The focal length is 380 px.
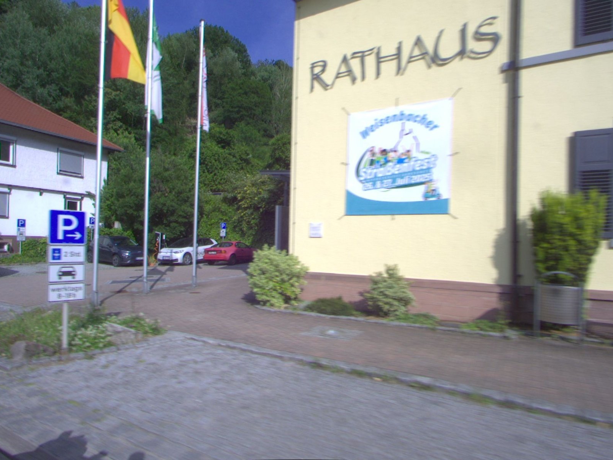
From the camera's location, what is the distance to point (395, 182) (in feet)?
23.8

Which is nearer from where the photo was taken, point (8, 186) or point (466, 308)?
point (466, 308)

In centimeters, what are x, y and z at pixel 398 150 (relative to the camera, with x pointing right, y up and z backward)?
(175, 145, -725)

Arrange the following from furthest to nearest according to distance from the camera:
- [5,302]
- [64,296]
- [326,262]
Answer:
1. [5,302]
2. [326,262]
3. [64,296]

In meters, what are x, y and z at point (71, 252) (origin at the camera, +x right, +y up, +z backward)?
(-2.98, -0.27, -4.69)

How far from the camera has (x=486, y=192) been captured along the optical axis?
6524 millimetres

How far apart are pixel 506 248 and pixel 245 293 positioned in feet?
21.4

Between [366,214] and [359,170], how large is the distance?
882 mm

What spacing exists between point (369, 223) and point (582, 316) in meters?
3.66

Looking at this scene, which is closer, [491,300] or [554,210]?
[554,210]

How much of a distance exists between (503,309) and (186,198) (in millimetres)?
21146

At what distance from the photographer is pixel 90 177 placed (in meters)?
24.9

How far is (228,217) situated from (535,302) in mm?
21776

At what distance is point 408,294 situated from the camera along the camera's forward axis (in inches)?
255

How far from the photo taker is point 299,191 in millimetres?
8366

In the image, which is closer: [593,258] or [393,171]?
[593,258]

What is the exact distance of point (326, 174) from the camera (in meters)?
8.01

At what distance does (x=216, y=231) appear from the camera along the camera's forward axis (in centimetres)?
2610

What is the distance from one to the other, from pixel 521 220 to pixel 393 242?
2.14 metres

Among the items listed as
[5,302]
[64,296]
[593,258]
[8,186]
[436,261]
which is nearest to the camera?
[64,296]

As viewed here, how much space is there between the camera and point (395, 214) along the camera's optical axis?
7259 millimetres

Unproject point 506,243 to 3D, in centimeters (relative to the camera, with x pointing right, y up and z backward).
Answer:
(331, -21, -632)

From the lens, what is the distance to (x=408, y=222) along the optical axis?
7.14 metres
